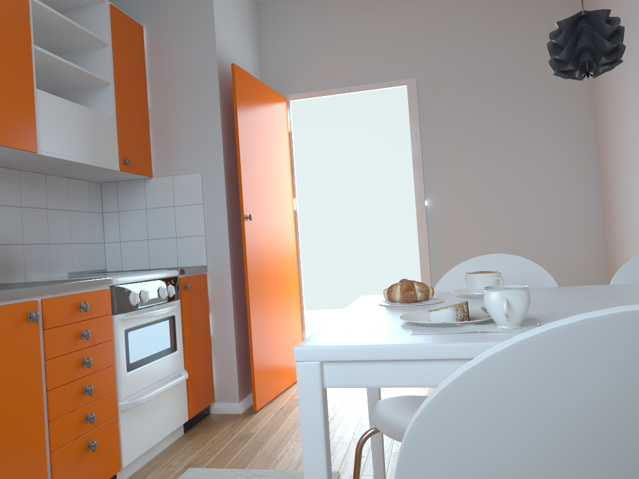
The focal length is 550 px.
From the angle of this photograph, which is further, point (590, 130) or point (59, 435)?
point (590, 130)

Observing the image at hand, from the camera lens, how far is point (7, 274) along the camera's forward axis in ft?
8.63

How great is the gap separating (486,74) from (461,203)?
89cm

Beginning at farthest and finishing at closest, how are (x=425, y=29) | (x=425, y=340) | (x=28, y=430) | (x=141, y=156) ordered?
(x=425, y=29), (x=141, y=156), (x=28, y=430), (x=425, y=340)

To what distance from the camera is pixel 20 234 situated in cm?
273

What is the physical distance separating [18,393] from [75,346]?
31 cm

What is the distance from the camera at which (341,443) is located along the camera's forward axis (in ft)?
8.51

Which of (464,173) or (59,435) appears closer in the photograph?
(59,435)

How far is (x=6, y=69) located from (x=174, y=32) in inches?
50.7

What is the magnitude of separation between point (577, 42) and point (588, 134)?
103 inches

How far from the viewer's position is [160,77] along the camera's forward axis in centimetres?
334

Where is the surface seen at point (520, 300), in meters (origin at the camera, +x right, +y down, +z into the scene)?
(0.36, 0.11, 0.92)

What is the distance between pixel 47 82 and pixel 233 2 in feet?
4.41

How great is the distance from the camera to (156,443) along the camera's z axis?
2.55 metres

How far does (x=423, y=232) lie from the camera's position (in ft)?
12.6

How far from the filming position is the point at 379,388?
166 cm

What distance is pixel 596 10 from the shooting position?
1.29 metres

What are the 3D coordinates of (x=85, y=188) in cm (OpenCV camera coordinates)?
(-128, -27, 327)

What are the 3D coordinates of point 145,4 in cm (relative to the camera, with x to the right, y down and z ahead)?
(-96, -139, 336)

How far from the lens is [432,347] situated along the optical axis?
86 centimetres

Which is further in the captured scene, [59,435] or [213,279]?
[213,279]

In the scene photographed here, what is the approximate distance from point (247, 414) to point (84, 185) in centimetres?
164

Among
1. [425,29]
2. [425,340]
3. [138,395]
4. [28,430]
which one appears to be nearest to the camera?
[425,340]
